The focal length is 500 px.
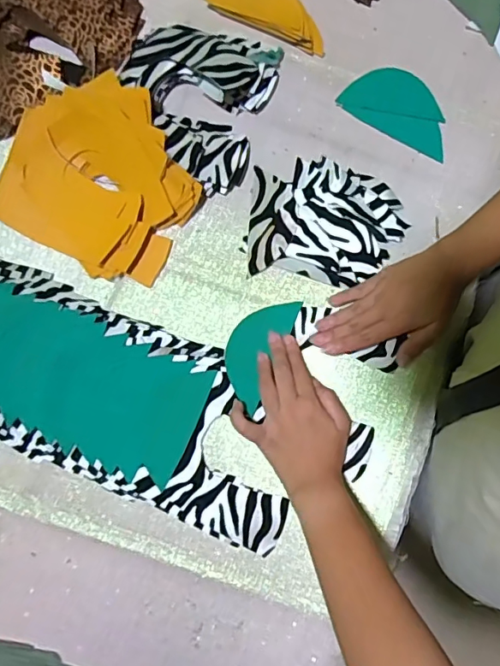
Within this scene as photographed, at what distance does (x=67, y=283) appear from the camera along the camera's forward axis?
53.4 centimetres

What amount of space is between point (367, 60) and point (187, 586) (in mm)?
563

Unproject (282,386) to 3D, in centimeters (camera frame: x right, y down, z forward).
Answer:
(3.4, 4.6, 46.5)

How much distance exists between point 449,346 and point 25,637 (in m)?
0.470

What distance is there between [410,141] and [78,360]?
1.320ft

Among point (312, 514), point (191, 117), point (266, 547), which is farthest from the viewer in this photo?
point (191, 117)

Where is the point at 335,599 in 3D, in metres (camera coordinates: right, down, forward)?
(0.064, 0.188, 0.366)

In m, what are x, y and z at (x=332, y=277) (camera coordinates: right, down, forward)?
(0.086, -0.057, 0.494)

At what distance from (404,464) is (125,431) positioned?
0.266 meters

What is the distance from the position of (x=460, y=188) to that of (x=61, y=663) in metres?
0.587

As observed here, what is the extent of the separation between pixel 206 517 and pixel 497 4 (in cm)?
61.0

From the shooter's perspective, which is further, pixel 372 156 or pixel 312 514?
pixel 372 156

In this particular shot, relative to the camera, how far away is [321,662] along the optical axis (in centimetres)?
46.4

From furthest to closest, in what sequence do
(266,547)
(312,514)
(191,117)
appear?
(191,117) > (266,547) > (312,514)

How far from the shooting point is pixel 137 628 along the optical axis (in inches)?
19.24

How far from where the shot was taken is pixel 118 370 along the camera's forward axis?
507mm

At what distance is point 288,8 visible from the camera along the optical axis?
0.519 meters

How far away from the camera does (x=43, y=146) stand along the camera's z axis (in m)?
0.520

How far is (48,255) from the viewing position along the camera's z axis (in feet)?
1.783

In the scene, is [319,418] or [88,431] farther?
[88,431]

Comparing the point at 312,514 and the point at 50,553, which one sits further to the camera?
the point at 50,553

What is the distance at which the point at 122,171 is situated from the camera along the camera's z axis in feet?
1.704

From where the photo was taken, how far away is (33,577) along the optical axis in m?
0.509
